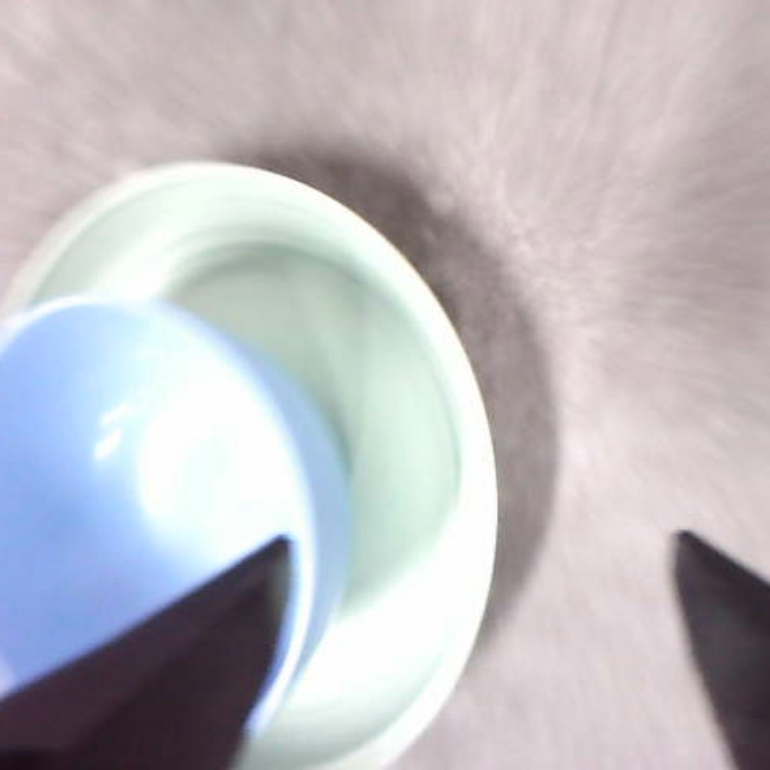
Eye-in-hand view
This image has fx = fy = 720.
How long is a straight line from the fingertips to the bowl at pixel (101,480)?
17.8 centimeters

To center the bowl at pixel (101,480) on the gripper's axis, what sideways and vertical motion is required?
12.9 centimeters to the left; 4.7 centimeters down

